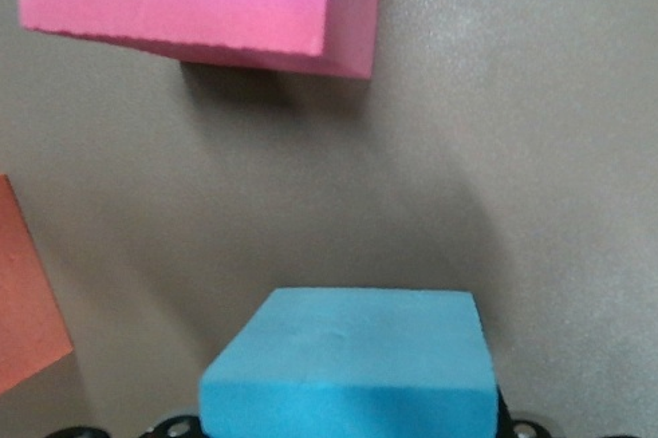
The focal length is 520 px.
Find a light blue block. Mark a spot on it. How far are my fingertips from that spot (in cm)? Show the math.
Where the fingertips would meet: at (368, 397), depth ≈ 16.4 cm
Light blue block: at (350, 402), depth ≈ 10.6 cm
Ahead = object depth − fingertip depth = 10.6 − 16.4 = -5.8 cm
Right of the fingertips ≈ 0.0 cm
Down from the fingertips ≈ -2.1 cm
Distance = √(ahead² + right² + down²) = √((-5.8)² + 0.0² + (-2.1)²) = 6.2 cm
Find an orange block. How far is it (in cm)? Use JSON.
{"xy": [16, 328], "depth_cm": 15.6}
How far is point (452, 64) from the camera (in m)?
0.150
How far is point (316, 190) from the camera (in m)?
0.159
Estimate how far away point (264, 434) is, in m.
0.108
